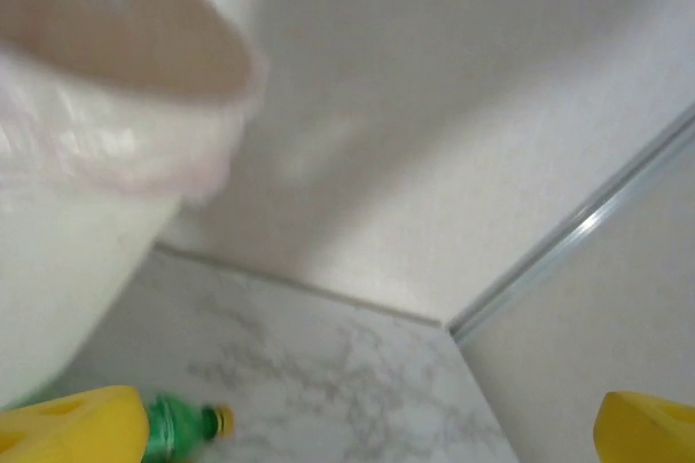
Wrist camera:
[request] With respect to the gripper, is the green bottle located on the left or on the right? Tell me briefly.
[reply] My answer: left.
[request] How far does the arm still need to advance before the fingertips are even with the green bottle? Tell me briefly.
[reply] Around 17.3 centimeters forward.
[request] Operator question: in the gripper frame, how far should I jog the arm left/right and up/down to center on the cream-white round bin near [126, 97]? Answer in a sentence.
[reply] The gripper should go 8.3 centimeters left and 5.0 centimeters up.
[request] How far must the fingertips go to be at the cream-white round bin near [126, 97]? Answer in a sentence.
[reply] I estimate 13.2 centimeters.
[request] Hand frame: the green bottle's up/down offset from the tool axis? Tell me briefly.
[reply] 20.1 centimeters down in the wrist view.
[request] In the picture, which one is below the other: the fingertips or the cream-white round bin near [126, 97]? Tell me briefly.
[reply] In the picture, the fingertips are below the cream-white round bin near [126, 97].
